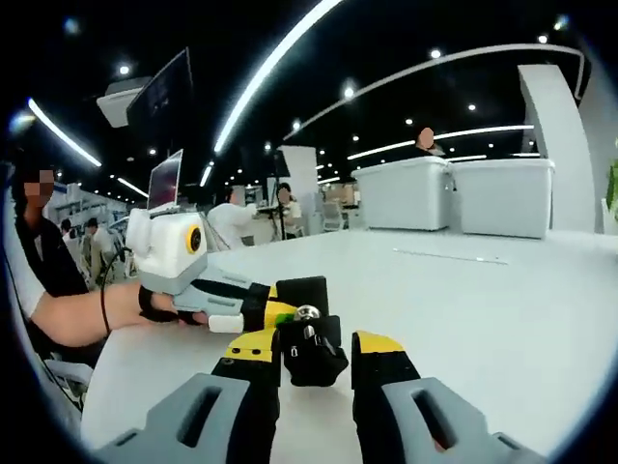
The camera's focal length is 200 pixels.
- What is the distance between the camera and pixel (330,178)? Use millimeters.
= 4824
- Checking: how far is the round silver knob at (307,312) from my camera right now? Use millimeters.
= 162
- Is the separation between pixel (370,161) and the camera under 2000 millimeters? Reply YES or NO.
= NO
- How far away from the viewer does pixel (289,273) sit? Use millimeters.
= 384
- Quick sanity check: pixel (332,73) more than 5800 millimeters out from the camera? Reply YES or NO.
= NO
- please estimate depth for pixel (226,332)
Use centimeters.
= 14.9
